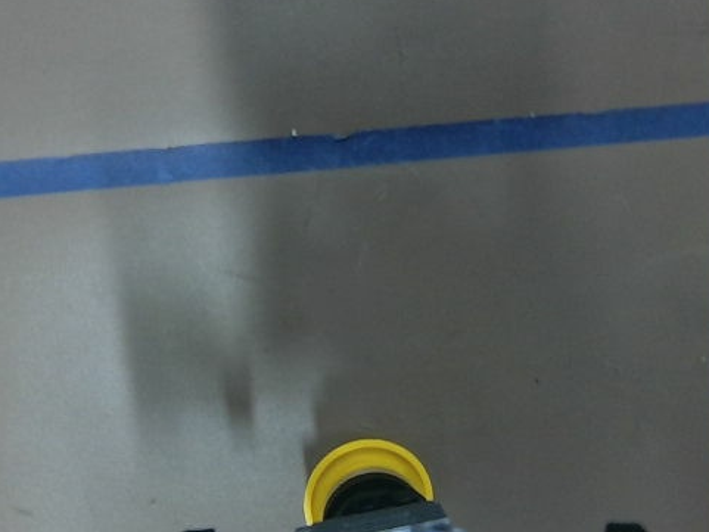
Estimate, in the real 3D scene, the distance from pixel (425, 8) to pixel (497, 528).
159mm
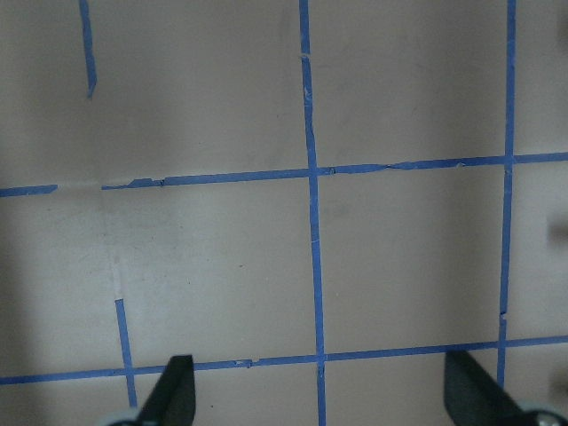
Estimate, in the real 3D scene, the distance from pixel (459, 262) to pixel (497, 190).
100mm
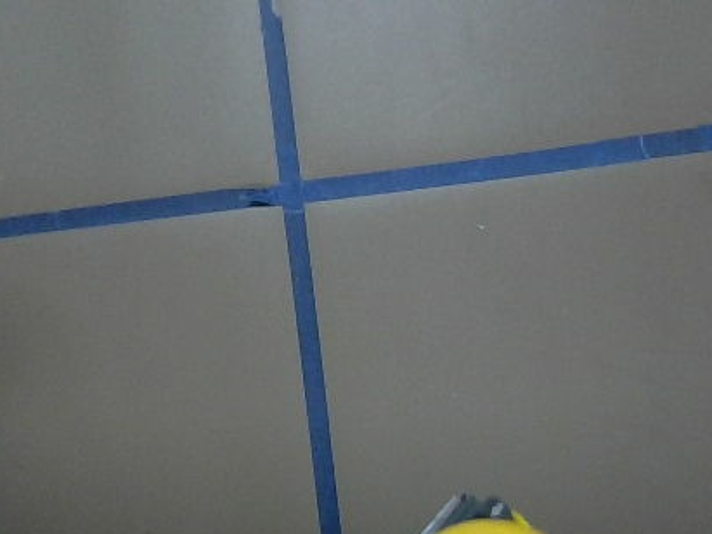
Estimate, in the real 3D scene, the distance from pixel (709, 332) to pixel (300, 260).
182mm
